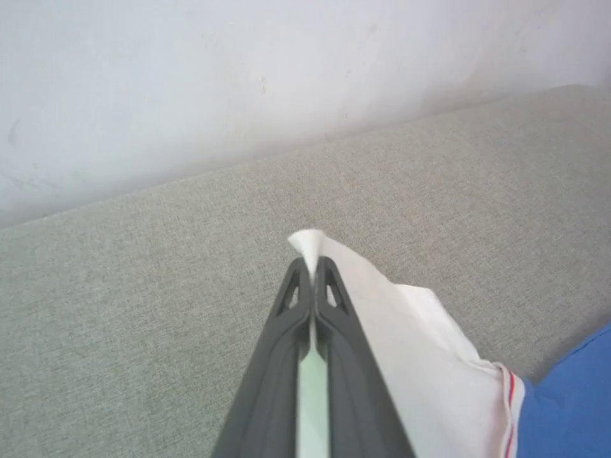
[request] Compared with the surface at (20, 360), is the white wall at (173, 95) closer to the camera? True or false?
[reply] false
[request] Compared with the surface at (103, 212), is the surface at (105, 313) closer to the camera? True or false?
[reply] true
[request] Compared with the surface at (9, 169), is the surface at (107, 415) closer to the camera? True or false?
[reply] true
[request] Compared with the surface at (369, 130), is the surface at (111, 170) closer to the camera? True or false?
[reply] true
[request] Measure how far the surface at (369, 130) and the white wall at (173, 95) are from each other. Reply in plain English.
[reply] 265 millimeters
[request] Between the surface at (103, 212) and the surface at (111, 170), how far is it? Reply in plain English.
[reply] About 134 millimeters.
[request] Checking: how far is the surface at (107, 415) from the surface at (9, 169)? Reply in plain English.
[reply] About 283 millimeters, straight-line.
